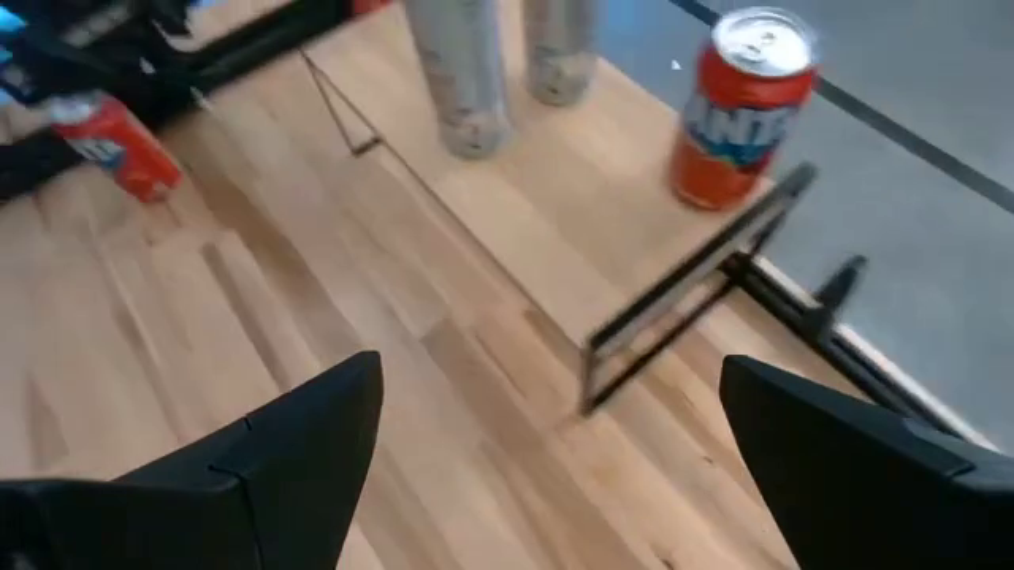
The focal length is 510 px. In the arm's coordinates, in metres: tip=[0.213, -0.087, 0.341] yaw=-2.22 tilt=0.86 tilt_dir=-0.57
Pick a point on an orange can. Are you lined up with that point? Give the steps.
Orange can: at (742, 108)
Spot straight below the gripper: (569, 512)
Error right in the picture ≈ 0.103 m
Error up in the picture ≈ 0.182 m
Picture right, in the arm's axes = (cos(yaw), sin(yaw)) = (cos(-2.22), sin(-2.22)) = (-0.605, -0.797)
Picture up, in the arm's axes = (-sin(yaw), cos(yaw)) = (0.797, -0.605)
Move = error right × picture right + error up × picture up = 0.103 × (-0.605, -0.797) + 0.182 × (0.797, -0.605) = (0.083, -0.192) m
New position = tip + move = (0.213, -0.087) + (0.083, -0.192) = (0.296, -0.279) m
Length of the move = √(0.083² + (-0.192)²) = 0.209 m
Lined up (within 0.02 m)? 0.209 ≥ 0.02, so no
